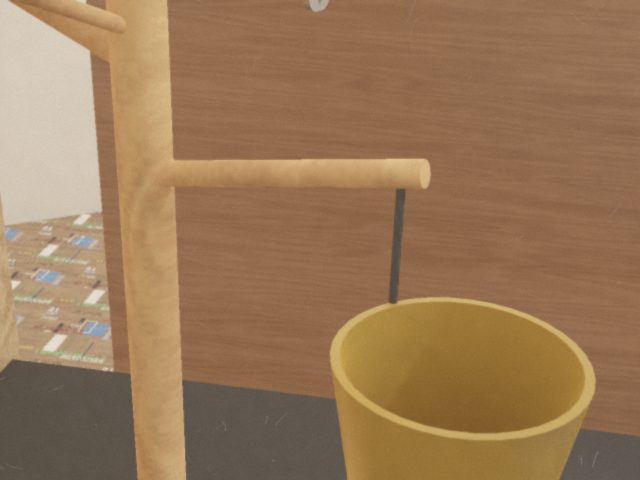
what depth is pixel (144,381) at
Roughly 37.4 cm from the viewpoint.
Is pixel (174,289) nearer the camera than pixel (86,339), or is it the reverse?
It's pixel (174,289).
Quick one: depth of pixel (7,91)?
I'd say 300.9 cm.
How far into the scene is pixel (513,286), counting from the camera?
Estimated at 79.7 cm.
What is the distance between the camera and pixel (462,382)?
That's 32.6 cm.
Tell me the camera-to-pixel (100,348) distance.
Roughly 244.8 cm from the viewpoint.
